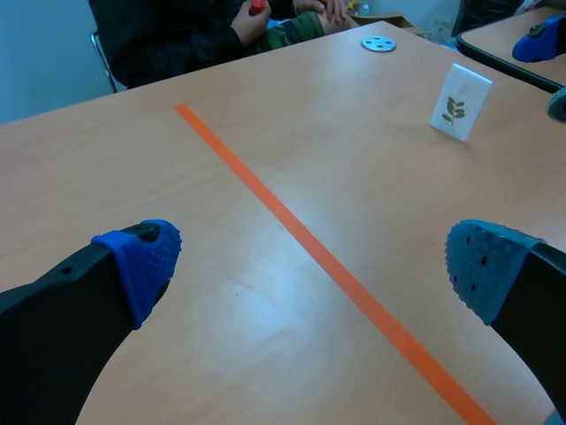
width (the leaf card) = 0.06 m
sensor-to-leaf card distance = 0.49 m
